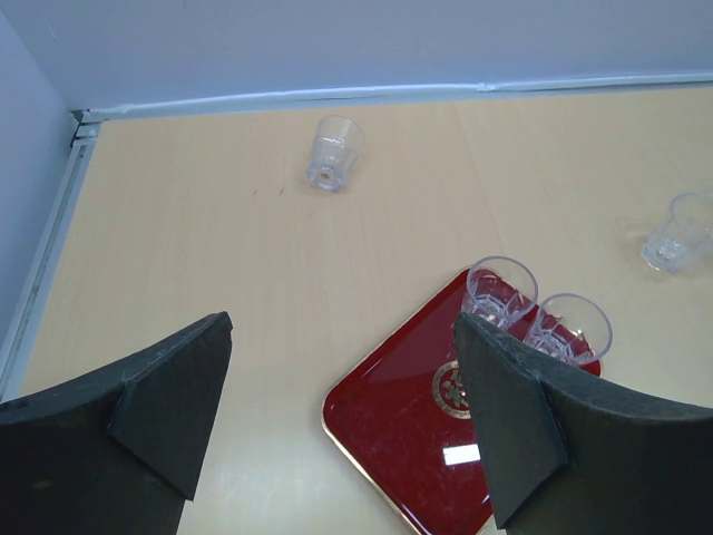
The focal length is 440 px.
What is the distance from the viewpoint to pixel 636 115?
622mm

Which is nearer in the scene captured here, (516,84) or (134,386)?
(134,386)

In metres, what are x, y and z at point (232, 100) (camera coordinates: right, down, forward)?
(-0.186, -0.253, 0.634)

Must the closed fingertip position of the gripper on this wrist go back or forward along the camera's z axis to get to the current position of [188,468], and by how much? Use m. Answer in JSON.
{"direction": "back", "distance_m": 0.035}

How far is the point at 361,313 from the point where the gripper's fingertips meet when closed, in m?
0.301

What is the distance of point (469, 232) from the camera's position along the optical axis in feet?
1.662

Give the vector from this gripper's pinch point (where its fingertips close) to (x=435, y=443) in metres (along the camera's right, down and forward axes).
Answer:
(0.072, 0.132, 0.231)

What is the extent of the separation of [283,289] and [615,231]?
391mm

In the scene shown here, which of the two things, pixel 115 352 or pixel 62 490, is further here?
pixel 115 352

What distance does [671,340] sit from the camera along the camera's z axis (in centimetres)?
43.8

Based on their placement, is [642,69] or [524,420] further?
[642,69]

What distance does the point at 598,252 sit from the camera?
0.494 m

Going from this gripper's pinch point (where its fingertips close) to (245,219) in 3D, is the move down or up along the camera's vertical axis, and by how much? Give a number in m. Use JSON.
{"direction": "up", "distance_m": 0.081}

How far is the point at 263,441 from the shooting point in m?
0.383

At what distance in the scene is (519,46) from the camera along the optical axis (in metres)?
0.617

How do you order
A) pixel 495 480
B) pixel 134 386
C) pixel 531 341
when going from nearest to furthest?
pixel 134 386, pixel 495 480, pixel 531 341

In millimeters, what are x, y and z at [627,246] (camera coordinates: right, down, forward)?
(310, -31, 499)

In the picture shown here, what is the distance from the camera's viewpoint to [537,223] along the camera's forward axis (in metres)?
0.515

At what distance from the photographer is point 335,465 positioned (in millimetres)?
373

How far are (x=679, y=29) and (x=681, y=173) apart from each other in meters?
0.231

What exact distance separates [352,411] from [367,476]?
0.186 feet

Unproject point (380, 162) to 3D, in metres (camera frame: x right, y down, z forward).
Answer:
(0.027, -0.145, 0.566)

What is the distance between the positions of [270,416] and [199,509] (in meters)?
0.091

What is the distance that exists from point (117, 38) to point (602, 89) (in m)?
0.689

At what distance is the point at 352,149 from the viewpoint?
1.718ft

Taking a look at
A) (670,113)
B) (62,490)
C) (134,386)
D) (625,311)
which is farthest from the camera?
(670,113)

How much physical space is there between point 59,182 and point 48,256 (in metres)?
0.130
